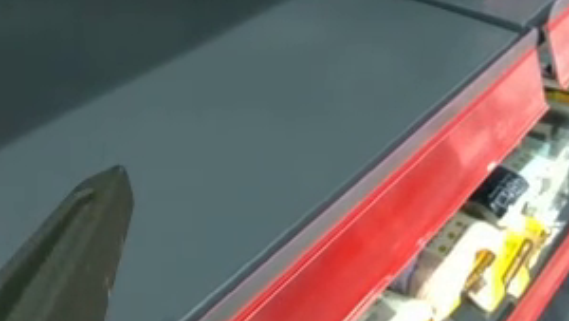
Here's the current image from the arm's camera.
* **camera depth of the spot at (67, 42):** 39.7 cm
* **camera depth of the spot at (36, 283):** 9.7 cm
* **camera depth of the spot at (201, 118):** 31.7 cm
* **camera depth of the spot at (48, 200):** 27.7 cm
